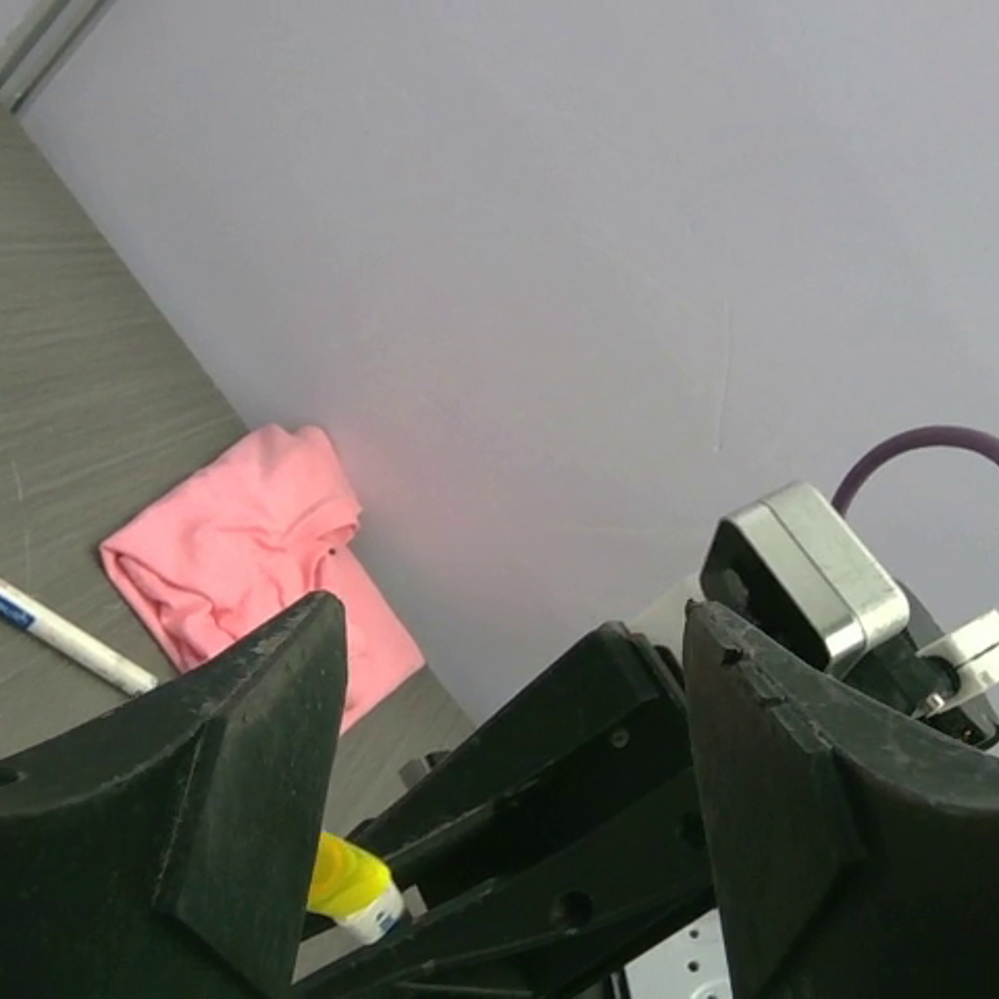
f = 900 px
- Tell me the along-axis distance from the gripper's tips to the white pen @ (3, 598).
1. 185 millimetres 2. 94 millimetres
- 1
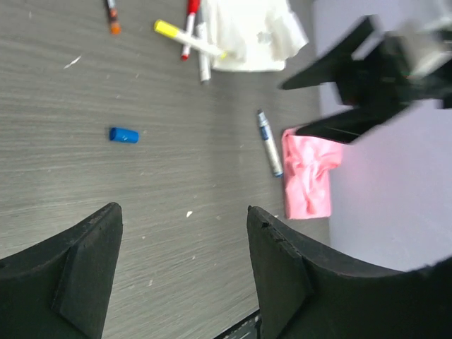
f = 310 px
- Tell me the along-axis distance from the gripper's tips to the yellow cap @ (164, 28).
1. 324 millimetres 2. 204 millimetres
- 1
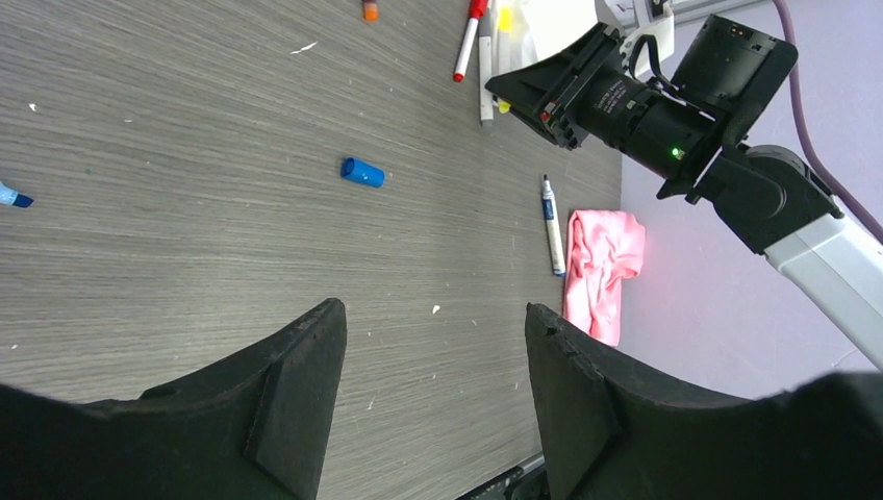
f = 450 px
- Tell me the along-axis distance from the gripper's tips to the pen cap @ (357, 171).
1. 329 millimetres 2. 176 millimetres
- 2
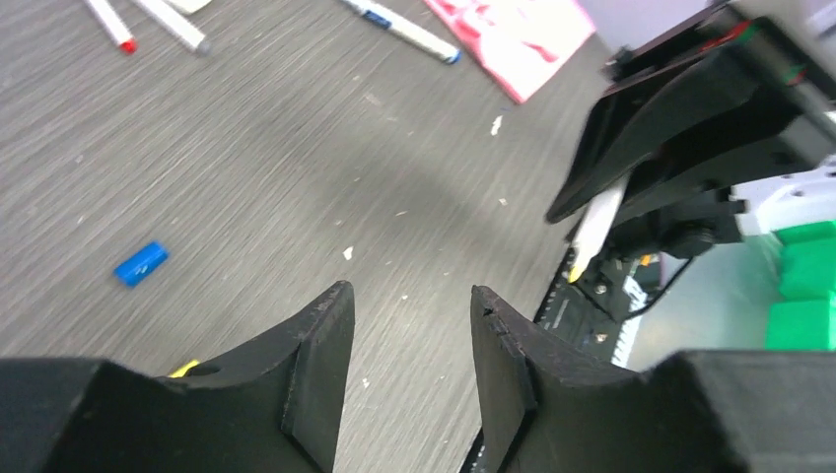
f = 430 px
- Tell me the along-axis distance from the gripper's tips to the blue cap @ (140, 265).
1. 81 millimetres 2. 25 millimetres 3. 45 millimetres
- 1
